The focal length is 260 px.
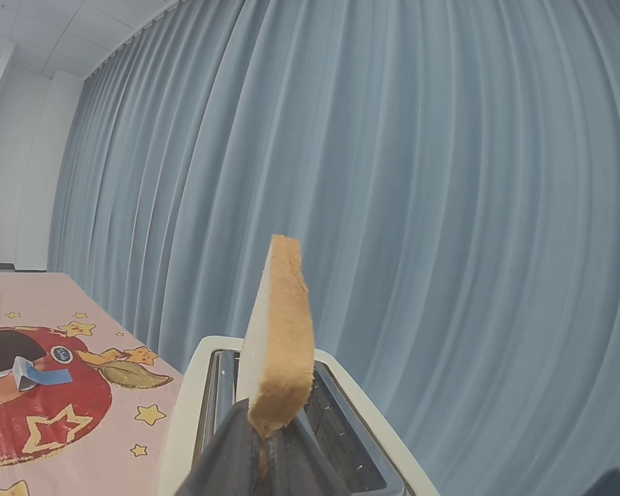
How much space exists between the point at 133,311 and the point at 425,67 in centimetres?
178.6

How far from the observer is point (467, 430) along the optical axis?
58.7 centimetres

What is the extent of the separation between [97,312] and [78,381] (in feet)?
1.046

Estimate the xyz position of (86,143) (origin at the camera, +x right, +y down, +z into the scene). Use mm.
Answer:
(-2194, -1143, 1895)

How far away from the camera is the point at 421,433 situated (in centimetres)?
63.5

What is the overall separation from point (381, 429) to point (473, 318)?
0.659 m

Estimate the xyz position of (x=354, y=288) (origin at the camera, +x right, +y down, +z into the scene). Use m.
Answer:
(0.132, 0.117, 0.749)

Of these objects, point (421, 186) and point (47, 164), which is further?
point (47, 164)

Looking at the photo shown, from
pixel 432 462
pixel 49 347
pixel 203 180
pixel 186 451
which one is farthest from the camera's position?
pixel 203 180

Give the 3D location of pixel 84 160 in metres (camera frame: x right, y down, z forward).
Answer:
(-2.160, -0.937, 1.861)

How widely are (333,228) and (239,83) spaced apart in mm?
843

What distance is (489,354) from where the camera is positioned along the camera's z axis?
59.4 cm

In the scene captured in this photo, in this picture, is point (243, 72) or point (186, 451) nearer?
point (186, 451)

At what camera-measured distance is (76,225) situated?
1790 millimetres

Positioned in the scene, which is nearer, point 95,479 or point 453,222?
point 95,479

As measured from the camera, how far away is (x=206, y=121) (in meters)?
1.056

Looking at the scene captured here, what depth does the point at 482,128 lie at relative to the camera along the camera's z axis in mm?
662

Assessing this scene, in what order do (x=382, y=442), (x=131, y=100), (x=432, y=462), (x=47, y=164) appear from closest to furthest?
(x=382, y=442) < (x=432, y=462) < (x=131, y=100) < (x=47, y=164)

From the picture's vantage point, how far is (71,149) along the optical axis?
7.026 ft

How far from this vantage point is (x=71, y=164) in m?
2.050

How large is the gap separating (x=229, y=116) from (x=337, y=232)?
2.450 feet

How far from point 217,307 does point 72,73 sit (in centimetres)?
407.5

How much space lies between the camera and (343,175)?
0.816 m
